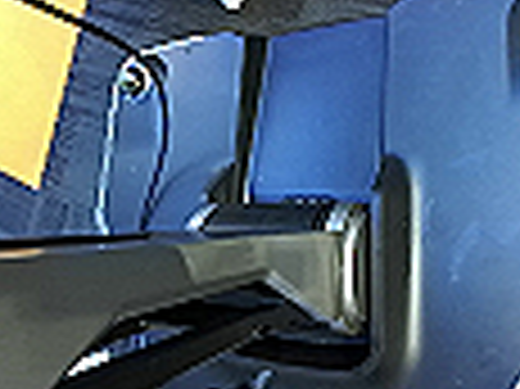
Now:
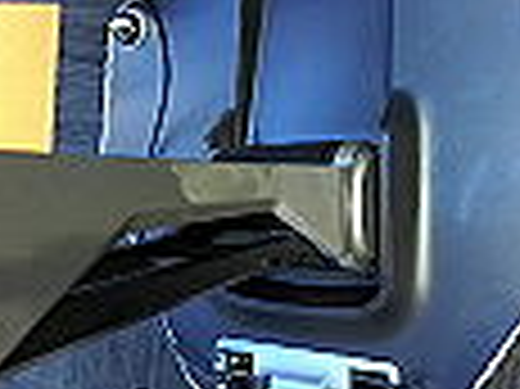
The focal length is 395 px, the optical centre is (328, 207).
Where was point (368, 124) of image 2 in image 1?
[362, 183]
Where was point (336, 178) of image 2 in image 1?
[327, 243]
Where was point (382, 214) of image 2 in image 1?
[373, 276]
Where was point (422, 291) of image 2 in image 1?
[413, 355]
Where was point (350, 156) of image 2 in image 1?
[341, 220]
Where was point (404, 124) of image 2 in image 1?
[396, 187]
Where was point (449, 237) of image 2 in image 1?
[441, 300]
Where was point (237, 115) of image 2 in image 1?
[235, 169]
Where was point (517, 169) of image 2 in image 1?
[507, 235]
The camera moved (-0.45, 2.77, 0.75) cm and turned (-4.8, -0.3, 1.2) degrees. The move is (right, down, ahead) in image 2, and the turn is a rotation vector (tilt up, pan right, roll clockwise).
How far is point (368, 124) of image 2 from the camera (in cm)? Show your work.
Same point in image 1: (362, 183)
Lens distortion: small
Corrected for the turn = (362, 183) rotated by (4.8, 0.3, -1.2) degrees = (364, 149)
Shift in y = 149 - 124 = 25 px
Pixels from centre = 149 - 207 = -58 px
Depth = (focal length · move down - pixels from centre · move ahead) / shift = (395 · 2.77 - (-58) · 0.75) / 25 = (1094.15 - (-43.5)) / 25 = 1137.65 / 25 = 45.5 cm
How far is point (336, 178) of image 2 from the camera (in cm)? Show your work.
Same point in image 1: (327, 243)
Lens distortion: small
Corrected for the turn = (327, 243) rotated by (4.8, 0.3, -1.2) degrees = (329, 210)
Shift in y = 210 - 178 = 32 px
Pixels from centre = 210 - 207 = 3 px
Depth = (focal length · move down - pixels from centre · move ahead) / shift = (395 · 2.77 - 3 · 0.75) / 32 = (1094.15 - 2.25) / 32 = 1091.9 / 32 = 34.1 cm
